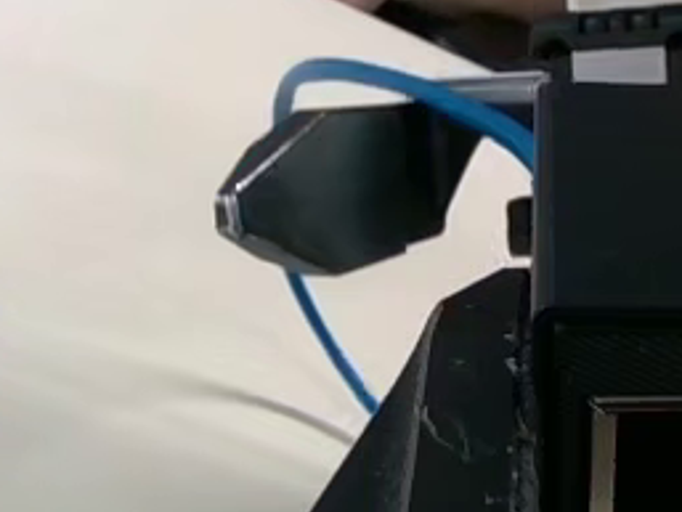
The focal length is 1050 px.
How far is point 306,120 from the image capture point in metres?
0.171

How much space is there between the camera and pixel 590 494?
0.075 metres

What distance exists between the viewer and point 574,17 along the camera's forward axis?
0.228 metres

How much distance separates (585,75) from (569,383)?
156 millimetres

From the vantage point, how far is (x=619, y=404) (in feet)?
0.238

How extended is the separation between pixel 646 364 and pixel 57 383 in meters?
0.296

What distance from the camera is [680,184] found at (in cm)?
8.9

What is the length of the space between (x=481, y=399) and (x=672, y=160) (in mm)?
36

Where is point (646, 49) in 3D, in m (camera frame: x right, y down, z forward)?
(0.065, -0.044, 0.216)

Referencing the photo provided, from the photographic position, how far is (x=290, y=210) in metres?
0.164

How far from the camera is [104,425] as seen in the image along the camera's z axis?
1.106 feet

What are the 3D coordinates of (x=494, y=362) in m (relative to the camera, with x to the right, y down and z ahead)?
(0.011, 0.007, 0.073)

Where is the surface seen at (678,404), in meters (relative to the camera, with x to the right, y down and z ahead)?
(0.024, 0.011, 0.072)

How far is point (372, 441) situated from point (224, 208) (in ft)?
0.299

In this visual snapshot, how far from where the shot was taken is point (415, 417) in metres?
0.070

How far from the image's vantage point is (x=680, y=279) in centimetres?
7.4
